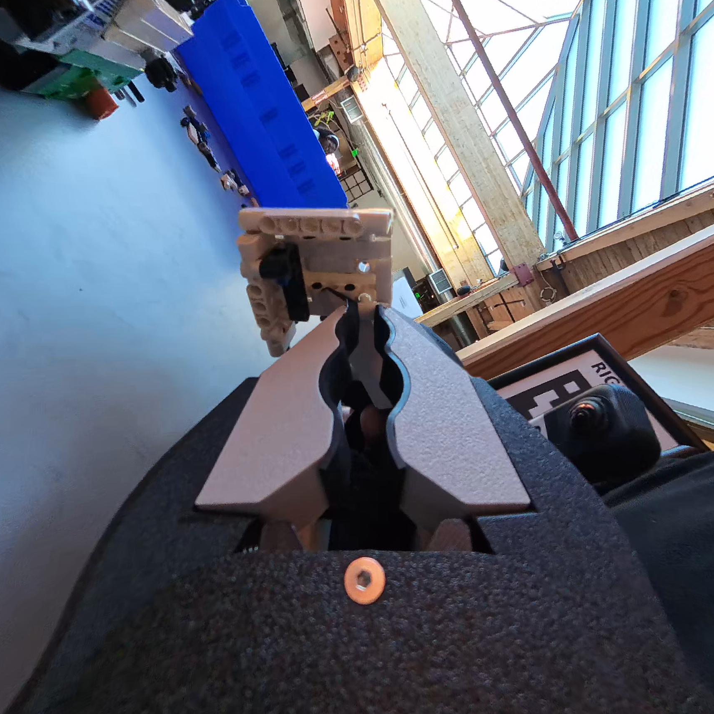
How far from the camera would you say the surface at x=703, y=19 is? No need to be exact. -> 310cm.
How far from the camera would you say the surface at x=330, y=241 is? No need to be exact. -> 13cm.
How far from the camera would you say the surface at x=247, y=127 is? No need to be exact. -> 42cm.
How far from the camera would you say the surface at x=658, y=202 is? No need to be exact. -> 313cm.
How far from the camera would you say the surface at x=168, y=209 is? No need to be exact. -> 19cm.
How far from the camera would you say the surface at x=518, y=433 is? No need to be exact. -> 8cm.
